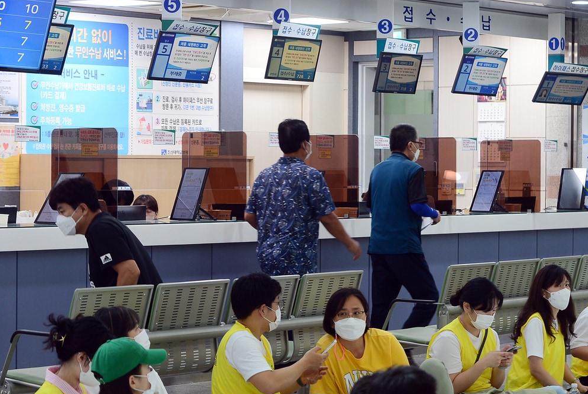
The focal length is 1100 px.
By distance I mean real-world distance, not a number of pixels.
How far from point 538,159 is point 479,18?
1391 mm

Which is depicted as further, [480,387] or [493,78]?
[493,78]

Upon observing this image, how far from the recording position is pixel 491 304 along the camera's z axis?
495 cm

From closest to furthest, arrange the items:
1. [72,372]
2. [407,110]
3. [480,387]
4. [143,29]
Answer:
[72,372] → [480,387] → [143,29] → [407,110]

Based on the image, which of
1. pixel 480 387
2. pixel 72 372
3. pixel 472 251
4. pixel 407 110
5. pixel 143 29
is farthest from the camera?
pixel 407 110

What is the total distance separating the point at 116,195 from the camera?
23.0ft

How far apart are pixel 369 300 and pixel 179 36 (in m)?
2.38

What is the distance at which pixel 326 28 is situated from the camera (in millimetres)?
13129

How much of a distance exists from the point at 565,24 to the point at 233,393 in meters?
7.04

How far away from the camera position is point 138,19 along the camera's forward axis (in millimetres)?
11019

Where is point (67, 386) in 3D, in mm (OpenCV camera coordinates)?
(-710, 595, 3438)

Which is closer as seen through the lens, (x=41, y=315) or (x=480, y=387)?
(x=480, y=387)

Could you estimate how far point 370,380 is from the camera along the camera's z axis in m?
2.76

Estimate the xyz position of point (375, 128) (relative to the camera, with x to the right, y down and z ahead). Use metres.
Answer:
(1.01, -0.85, 13.66)

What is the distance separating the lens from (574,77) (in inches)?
393

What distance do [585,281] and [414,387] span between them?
5487mm

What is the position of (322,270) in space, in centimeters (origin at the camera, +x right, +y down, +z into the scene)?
(20, 51, 772)

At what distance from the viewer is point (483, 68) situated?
9857 millimetres

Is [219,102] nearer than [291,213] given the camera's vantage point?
No

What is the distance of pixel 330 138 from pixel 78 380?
16.0 feet

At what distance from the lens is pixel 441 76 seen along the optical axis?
13.1 meters

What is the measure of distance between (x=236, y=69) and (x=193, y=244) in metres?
4.94

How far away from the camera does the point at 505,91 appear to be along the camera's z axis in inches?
507
